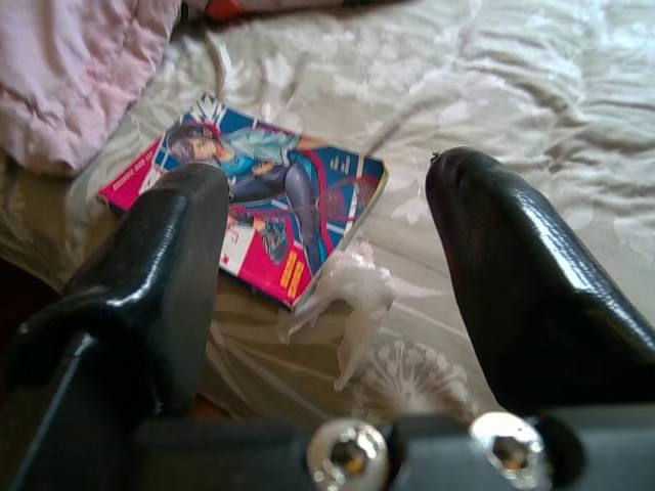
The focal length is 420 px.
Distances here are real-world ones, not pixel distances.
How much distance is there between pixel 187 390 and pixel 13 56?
0.480 m

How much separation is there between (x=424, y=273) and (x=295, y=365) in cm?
11.8

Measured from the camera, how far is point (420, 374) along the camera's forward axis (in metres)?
0.275

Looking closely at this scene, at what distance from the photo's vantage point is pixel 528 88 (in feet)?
1.432

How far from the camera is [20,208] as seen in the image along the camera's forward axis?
399 millimetres

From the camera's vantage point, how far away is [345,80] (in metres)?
0.452

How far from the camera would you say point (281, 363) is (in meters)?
0.302

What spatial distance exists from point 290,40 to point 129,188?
280 mm

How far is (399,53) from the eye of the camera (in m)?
0.479

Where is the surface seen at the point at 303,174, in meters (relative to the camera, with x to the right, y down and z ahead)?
(-0.019, -0.057, 0.355)

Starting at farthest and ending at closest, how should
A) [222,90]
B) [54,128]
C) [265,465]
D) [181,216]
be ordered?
[222,90]
[54,128]
[181,216]
[265,465]

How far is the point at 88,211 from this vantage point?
0.370m

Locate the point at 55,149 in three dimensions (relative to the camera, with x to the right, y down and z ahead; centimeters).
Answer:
(-24.3, -8.2, 36.7)

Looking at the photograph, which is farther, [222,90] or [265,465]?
[222,90]

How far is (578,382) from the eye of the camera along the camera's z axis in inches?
2.56

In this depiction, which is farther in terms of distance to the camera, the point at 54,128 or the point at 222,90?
the point at 222,90

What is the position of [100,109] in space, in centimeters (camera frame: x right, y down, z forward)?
(-22.6, -13.2, 41.0)

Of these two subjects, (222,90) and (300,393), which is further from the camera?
(222,90)

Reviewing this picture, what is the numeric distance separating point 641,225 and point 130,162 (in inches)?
17.79

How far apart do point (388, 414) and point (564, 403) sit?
225 millimetres

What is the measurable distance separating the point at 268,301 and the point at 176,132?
0.199 meters

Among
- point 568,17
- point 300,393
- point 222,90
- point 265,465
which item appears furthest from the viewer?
point 568,17

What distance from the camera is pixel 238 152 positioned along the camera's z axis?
0.374 metres
